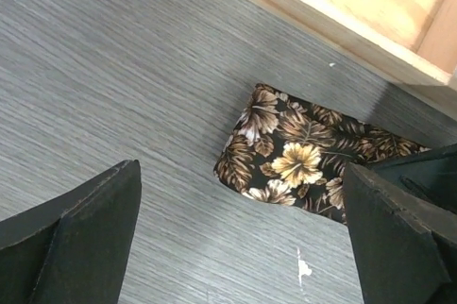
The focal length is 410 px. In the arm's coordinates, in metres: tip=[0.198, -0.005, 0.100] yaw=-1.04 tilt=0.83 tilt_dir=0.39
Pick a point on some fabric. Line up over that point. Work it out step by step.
Fabric: at (293, 145)
Where the gripper would land: (221, 152)
Gap right in the picture ≈ 0.038 m
Gap up in the picture ≈ 0.003 m
Picture right, in the arm's axes = (cos(yaw), sin(yaw)) = (cos(-1.04), sin(-1.04)) = (0.506, -0.862)
Picture up, in the arm's axes = (-sin(yaw), cos(yaw)) = (0.862, 0.506)
Move = gap right × picture right + gap up × picture up = 0.038 × (0.506, -0.862) + 0.003 × (0.862, 0.506) = (0.022, -0.031) m
Target = tip + move = (0.198, -0.005) + (0.022, -0.031) = (0.220, -0.036) m
Distance to move = √(0.022² + (-0.031)²) = 0.038 m
Lined up before the move (within 0.02 m)? 0.038 ≥ 0.02, so no
